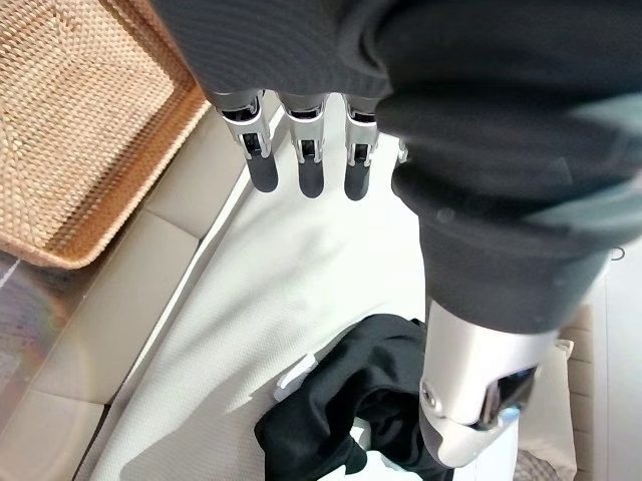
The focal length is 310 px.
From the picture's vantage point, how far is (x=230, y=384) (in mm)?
343

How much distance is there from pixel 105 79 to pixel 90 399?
0.42 metres

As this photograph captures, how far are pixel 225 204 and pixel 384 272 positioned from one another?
255 millimetres

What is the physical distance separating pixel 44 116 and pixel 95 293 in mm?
234

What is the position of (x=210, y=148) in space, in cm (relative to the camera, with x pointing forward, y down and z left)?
(46.1, -16.1, 18.3)

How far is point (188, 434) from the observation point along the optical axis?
32.5 cm

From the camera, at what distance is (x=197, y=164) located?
0.45 meters

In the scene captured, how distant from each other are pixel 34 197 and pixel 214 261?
0.22m

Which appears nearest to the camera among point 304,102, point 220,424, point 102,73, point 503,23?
point 503,23

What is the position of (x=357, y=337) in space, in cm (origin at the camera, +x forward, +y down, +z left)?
(36.6, 9.3, -2.7)

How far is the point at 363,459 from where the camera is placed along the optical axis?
0.31 m

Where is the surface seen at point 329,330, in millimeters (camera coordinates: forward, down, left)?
(379, 88, 6)

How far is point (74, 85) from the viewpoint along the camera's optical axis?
40.9 centimetres

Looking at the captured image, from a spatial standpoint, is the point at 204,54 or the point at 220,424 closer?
the point at 204,54

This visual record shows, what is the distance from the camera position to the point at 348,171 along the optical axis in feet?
0.56

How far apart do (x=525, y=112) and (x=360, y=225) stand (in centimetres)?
39.9

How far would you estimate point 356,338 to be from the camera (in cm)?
36.4

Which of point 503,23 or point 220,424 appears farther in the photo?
point 220,424

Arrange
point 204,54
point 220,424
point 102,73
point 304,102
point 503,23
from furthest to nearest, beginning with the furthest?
point 102,73, point 220,424, point 304,102, point 204,54, point 503,23

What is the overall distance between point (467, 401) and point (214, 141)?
1.603 feet

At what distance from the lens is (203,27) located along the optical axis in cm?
6.4

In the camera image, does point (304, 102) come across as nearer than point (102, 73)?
Yes

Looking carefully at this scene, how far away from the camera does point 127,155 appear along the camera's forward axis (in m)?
0.46
